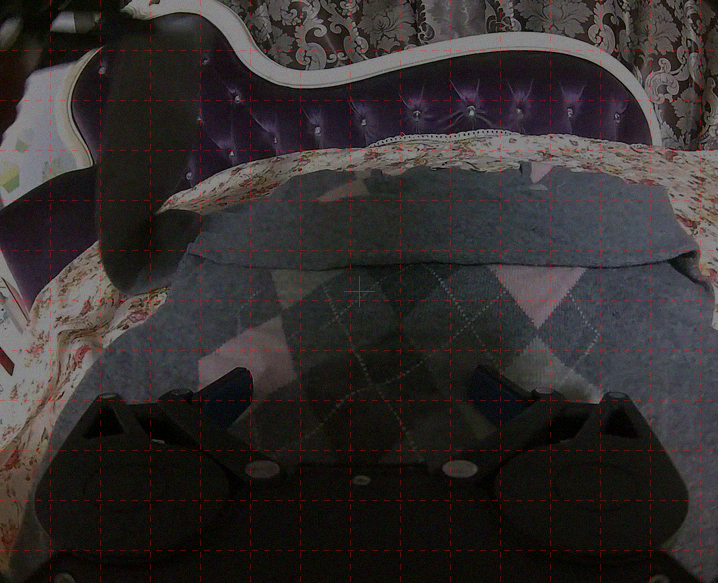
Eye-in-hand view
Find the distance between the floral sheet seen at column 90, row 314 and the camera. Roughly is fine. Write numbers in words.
Twenty-eight centimetres.
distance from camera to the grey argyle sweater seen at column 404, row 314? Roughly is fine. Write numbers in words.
Seventeen centimetres.
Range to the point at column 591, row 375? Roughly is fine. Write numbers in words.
Twelve centimetres.
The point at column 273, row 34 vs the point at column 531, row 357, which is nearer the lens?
The point at column 531, row 357.
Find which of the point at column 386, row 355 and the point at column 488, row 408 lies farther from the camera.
The point at column 386, row 355.
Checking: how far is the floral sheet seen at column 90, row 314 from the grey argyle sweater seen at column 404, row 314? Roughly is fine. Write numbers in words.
Thirty-four centimetres.
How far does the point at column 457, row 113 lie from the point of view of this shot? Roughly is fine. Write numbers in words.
Fifty centimetres.
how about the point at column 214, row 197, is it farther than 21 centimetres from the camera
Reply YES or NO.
YES.
